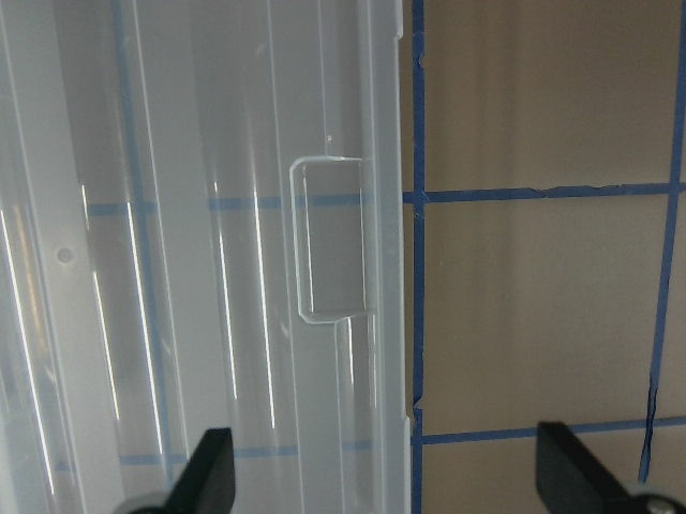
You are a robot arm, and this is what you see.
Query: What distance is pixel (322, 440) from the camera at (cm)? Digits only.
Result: 48.4
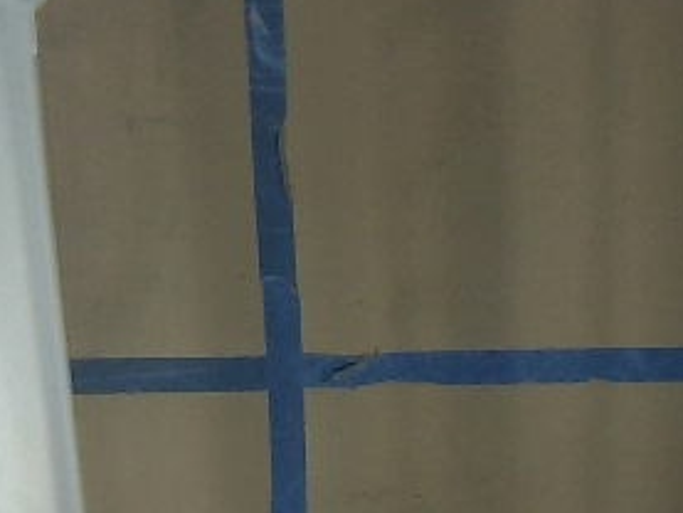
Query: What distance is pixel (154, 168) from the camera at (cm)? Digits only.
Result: 31.2
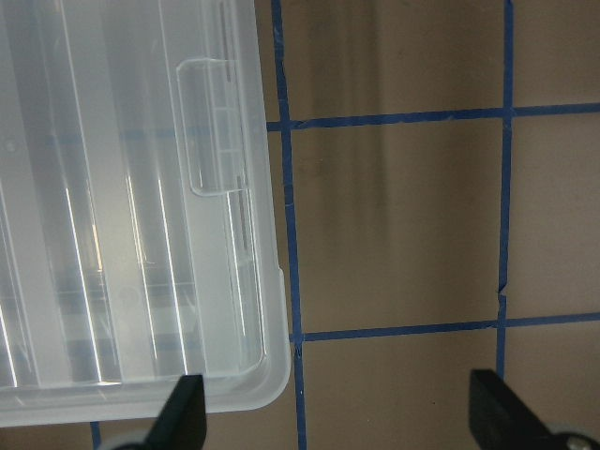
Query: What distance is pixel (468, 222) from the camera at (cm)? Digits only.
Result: 48.3
